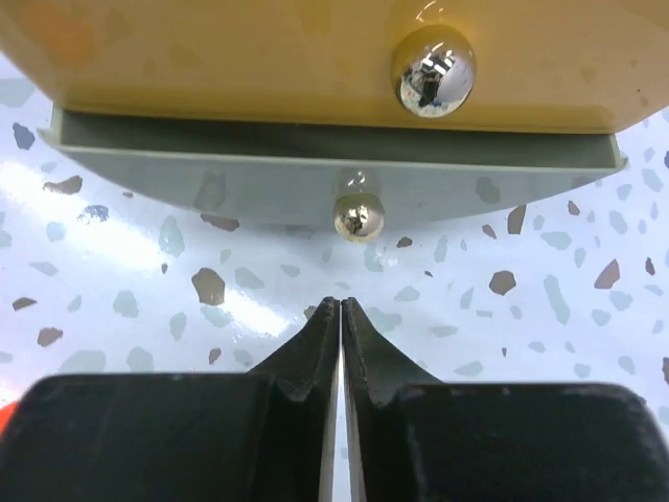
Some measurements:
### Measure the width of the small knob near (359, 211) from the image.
0.8 in

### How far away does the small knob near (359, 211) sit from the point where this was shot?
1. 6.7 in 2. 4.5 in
1

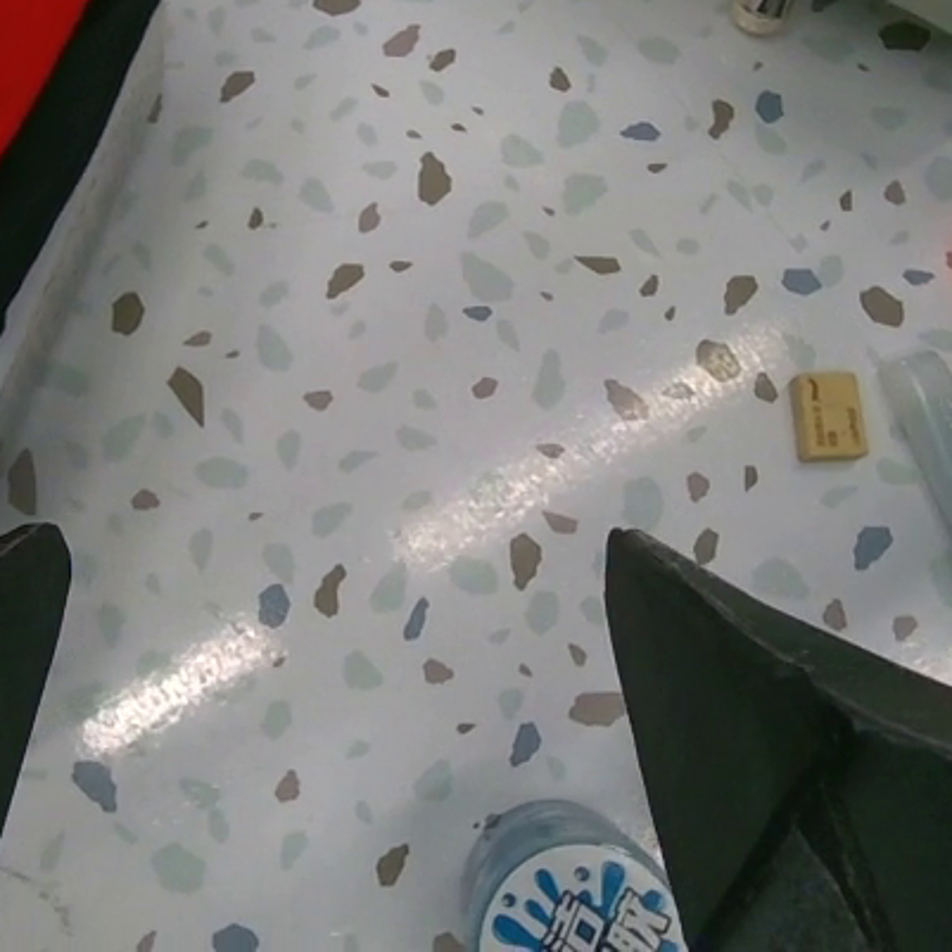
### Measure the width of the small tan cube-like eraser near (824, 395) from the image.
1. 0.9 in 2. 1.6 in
1

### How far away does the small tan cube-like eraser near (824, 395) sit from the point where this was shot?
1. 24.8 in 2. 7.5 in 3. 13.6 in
3

